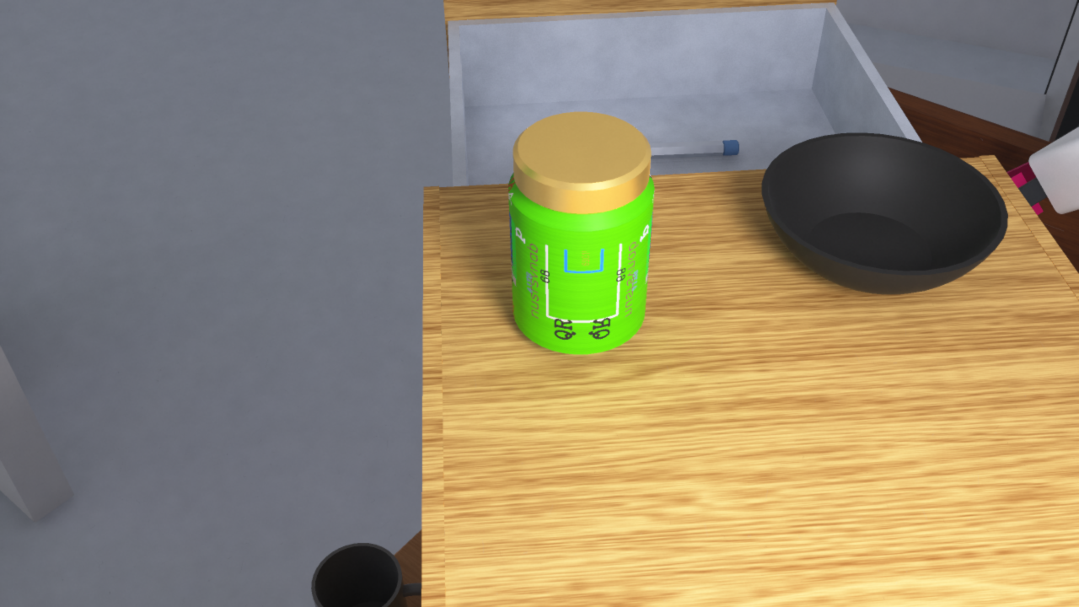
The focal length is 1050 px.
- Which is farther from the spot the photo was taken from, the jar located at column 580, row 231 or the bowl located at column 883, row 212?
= bowl
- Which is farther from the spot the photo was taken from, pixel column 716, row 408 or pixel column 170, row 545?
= pixel column 170, row 545
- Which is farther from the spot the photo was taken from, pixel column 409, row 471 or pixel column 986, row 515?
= pixel column 409, row 471
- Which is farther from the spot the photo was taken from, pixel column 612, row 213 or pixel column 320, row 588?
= pixel column 320, row 588
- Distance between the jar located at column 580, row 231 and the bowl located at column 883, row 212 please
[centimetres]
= 20.1
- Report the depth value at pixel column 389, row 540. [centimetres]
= 195.6
